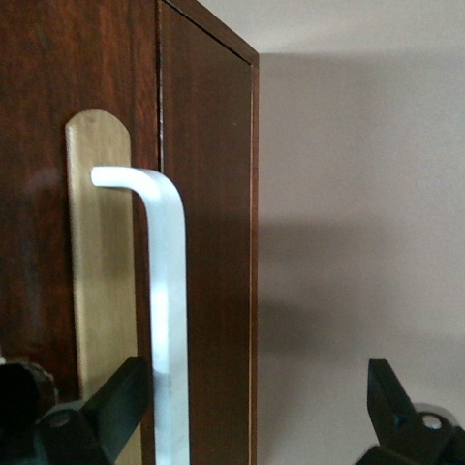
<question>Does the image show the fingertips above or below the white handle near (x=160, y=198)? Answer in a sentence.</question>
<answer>In the image, the fingertips are below the white handle near (x=160, y=198).</answer>
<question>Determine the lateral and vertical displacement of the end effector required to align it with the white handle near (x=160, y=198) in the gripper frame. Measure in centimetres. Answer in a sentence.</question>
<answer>Translate 3.1 centimetres left and 7.8 centimetres up.</answer>
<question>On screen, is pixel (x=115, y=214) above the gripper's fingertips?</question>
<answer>Yes.</answer>
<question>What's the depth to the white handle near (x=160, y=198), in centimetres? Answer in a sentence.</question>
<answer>I'd say 12.9 centimetres.</answer>
